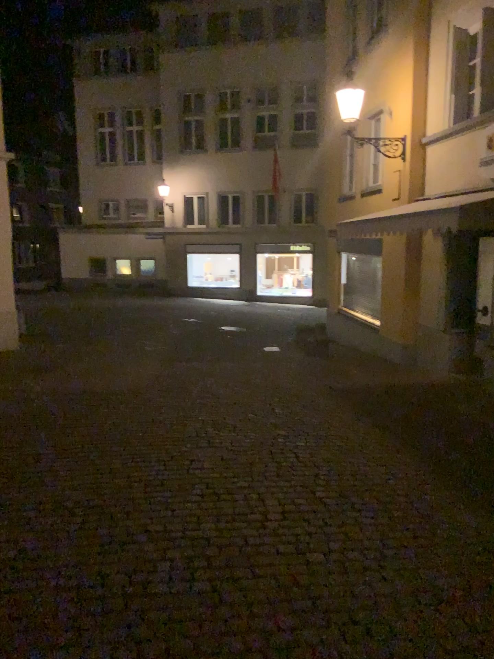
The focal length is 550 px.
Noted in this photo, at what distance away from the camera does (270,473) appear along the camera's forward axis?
418 cm

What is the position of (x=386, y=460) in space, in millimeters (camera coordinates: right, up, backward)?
(1172, -1159, -4578)

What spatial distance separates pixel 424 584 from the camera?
8.96ft

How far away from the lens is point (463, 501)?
379cm

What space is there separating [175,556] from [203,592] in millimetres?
364

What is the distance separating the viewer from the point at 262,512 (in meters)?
3.49

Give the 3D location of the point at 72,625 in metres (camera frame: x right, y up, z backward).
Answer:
(-0.74, -1.29, -2.33)

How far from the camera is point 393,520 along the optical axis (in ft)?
11.3

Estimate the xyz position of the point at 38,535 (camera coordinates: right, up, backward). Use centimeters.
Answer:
(-117, -120, -309)

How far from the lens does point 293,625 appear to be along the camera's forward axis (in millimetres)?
2371

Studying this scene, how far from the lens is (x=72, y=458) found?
4367 millimetres

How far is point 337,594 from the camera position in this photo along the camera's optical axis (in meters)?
2.61

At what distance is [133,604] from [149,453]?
6.86ft

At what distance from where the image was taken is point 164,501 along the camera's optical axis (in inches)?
141
